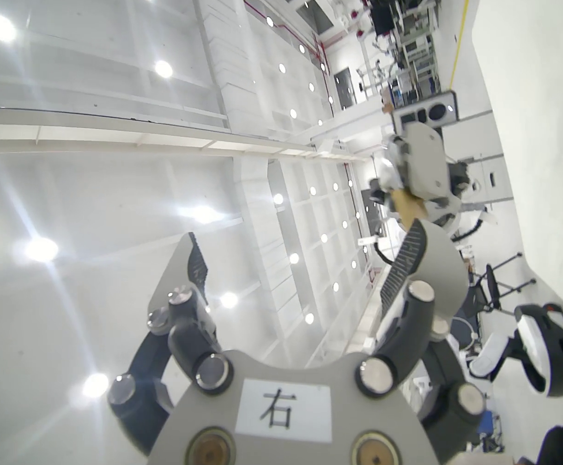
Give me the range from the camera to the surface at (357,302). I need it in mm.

I'd say 6452 millimetres.

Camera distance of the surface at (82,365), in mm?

Somewhere near 2883 millimetres.

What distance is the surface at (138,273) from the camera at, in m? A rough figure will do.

About 3.42 metres.

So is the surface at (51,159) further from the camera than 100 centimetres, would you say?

yes

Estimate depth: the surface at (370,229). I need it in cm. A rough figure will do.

Estimated at 654 centimetres.

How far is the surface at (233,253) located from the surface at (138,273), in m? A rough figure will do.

Straight line: 1.56 metres.

